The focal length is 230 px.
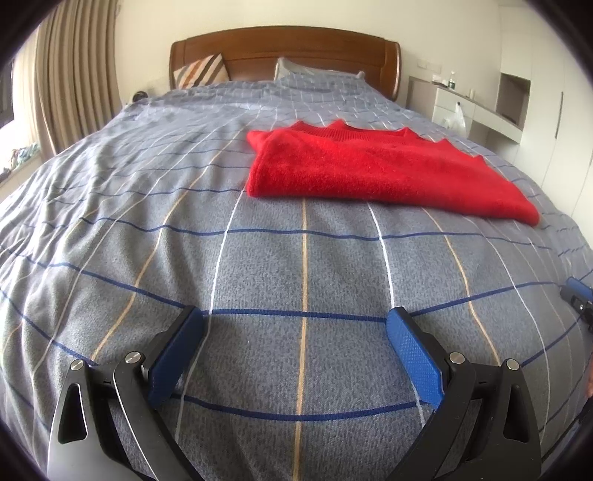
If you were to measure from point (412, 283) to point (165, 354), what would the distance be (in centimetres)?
11.5

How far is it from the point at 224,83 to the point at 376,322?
1433mm

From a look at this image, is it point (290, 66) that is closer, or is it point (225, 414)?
point (225, 414)

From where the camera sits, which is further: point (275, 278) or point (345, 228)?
point (345, 228)

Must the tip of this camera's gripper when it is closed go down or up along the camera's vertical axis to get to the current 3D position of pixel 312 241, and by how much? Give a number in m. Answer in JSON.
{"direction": "up", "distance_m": 0.037}

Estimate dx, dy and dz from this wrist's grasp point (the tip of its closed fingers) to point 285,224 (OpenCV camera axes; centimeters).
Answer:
(-0.4, -4.8, 1.0)

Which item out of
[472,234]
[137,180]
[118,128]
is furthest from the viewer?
[118,128]

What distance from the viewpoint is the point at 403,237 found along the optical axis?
133 millimetres

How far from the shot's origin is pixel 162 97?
2.782ft

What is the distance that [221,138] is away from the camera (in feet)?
0.993

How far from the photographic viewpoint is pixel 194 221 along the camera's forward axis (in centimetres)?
14.2

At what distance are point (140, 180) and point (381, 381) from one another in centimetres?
26.3

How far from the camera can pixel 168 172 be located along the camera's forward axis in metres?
0.211

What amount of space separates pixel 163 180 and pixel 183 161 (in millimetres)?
49

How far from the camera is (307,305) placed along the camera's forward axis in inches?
3.83

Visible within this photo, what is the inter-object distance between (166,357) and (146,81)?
2359 millimetres

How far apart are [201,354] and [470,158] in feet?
1.426

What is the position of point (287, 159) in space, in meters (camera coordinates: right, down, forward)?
(-0.005, -0.068, 0.173)

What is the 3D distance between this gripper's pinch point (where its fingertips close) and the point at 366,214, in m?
0.078

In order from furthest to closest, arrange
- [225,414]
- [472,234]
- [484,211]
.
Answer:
[484,211] → [472,234] → [225,414]

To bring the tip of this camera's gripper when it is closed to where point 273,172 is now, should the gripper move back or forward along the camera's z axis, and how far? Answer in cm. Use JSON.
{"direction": "forward", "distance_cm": 2.8}

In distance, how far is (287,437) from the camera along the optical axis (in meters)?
0.056

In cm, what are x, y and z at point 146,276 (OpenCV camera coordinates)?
(-7.9, 1.6, 10.5)

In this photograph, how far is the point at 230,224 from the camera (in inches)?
5.49

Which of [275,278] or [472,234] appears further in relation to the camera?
[472,234]

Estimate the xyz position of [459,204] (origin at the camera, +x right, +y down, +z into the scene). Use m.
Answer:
(0.146, -0.036, 0.161)

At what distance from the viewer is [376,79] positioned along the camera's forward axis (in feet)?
4.394
